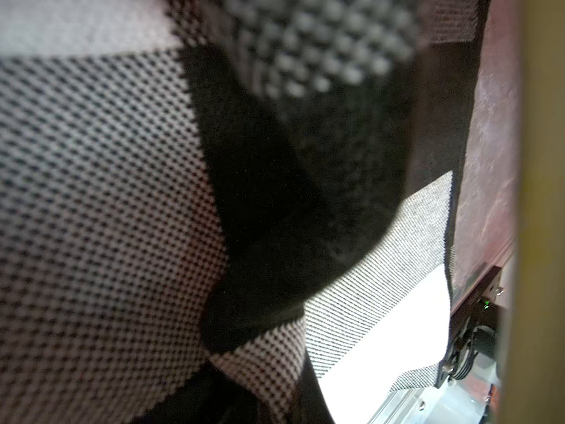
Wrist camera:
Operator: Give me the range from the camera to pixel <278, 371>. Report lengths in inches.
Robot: 2.7 in
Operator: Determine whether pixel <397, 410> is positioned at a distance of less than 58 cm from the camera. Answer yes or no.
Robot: Yes
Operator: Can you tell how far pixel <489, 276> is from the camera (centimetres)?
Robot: 35.4 cm
